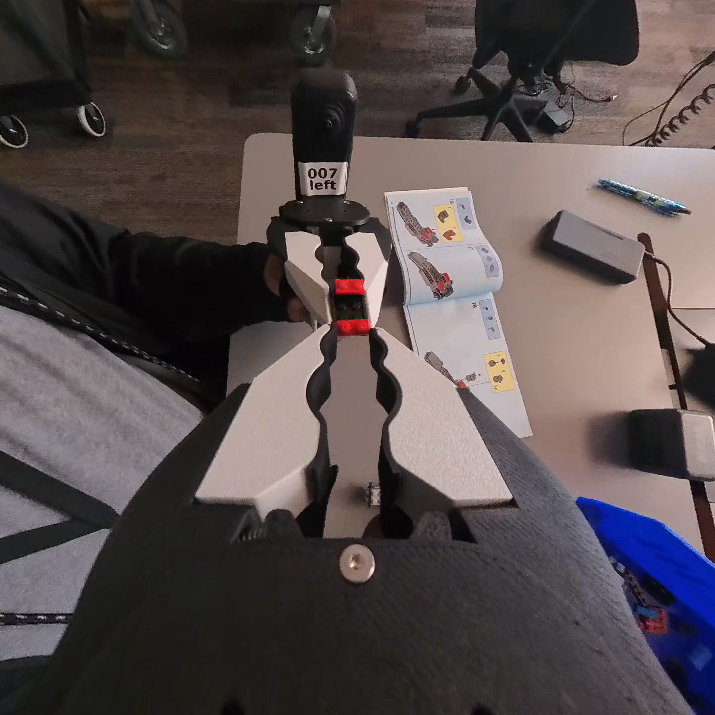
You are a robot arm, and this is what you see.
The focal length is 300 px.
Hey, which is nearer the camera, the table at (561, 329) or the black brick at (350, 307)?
The black brick, it seems.
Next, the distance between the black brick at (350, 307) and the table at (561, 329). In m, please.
approx 0.369 meters
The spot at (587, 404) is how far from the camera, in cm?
39.0 centimeters.
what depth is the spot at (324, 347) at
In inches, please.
The spot at (324, 347) sits about 4.7 inches away.
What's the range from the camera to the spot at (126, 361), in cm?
Estimated at 34.3 centimeters.
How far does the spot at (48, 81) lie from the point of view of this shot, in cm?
Approximately 111.5 centimeters.
